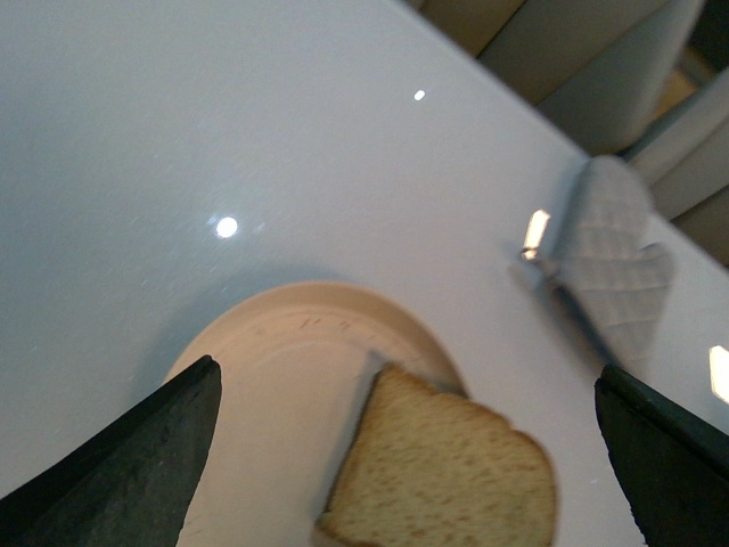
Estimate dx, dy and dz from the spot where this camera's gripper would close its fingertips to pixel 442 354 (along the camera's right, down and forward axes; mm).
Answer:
(48, 33, 228)

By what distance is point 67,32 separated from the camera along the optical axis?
1.057 feet

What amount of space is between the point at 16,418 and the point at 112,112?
0.207 m

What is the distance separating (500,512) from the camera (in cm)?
28.9

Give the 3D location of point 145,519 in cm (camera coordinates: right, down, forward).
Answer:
(-3.6, 3.9, 7.3)

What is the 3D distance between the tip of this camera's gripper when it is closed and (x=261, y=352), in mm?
207

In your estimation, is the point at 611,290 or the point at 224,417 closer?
the point at 224,417

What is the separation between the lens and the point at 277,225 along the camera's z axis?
34.5 centimetres

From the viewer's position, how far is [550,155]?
53.8 centimetres

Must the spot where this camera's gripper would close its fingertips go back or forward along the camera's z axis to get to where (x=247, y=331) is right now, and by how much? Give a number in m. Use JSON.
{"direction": "forward", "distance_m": 0.185}

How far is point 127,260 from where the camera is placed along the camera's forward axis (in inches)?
11.31

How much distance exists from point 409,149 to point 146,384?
11.96 inches

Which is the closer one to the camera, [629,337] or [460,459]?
[460,459]

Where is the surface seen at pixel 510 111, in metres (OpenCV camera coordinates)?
(0.173, -0.199, 0.533)

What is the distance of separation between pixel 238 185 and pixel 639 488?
1.035ft

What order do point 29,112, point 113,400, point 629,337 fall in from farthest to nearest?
point 629,337 → point 29,112 → point 113,400

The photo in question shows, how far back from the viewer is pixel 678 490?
7.6 centimetres

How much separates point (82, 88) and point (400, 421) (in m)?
0.315

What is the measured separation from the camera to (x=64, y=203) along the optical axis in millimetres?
282

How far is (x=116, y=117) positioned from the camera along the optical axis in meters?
0.317

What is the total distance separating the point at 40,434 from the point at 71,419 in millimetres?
15

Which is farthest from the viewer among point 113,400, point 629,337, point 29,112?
point 629,337

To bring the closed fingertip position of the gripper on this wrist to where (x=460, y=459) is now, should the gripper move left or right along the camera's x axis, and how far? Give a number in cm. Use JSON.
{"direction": "right", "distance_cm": 5.4}

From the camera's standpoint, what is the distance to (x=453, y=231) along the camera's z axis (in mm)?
422

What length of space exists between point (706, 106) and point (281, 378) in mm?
671

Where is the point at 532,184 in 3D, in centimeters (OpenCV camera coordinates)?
(18.6, -10.6, 50.2)
